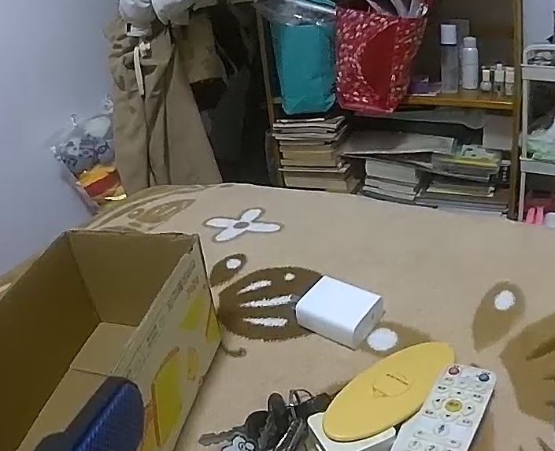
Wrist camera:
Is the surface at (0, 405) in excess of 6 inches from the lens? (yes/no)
yes
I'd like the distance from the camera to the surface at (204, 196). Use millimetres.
~762 millimetres
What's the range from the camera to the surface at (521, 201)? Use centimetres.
~110 centimetres
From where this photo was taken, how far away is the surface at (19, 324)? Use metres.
~0.36 metres
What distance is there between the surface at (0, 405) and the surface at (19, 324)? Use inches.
~3 inches
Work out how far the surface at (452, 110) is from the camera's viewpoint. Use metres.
~1.17 metres
